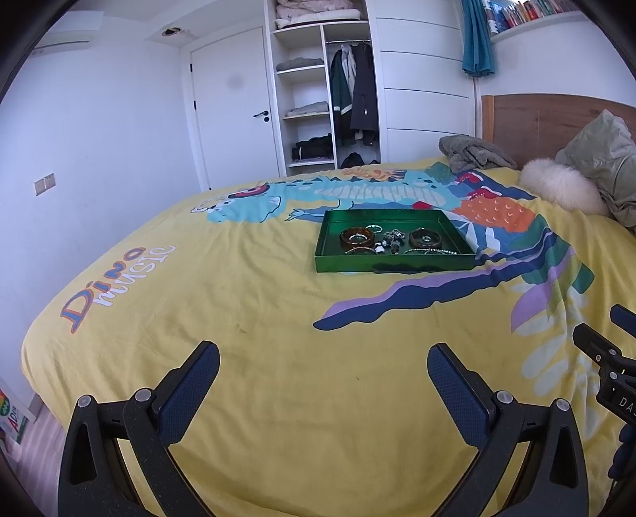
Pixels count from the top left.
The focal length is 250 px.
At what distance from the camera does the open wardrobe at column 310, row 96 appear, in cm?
It's roughly 178.9 centimeters from the lens.
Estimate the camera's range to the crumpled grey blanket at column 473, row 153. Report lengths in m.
Roughly 0.777 meters.
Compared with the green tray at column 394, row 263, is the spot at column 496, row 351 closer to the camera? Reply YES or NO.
YES.
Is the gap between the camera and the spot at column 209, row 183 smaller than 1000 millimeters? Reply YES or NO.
NO.
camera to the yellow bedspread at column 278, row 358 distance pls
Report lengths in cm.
29.7 centimeters or so.
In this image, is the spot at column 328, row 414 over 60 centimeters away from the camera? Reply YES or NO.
NO.
